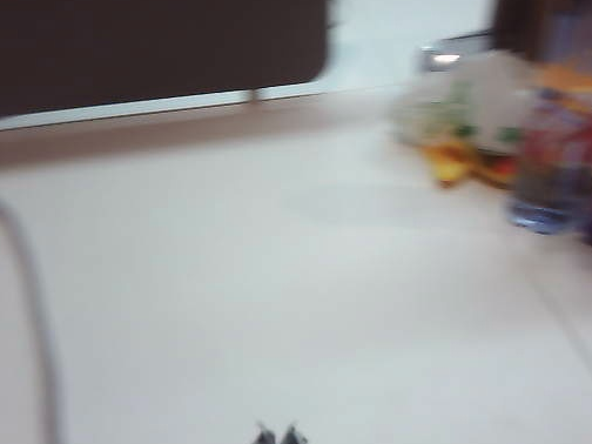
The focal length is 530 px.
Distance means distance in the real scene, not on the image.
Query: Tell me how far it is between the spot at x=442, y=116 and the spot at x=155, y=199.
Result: About 28.9 cm
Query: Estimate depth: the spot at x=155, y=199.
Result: About 52.5 cm
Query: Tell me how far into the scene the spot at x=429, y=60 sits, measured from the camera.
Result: About 60.3 cm
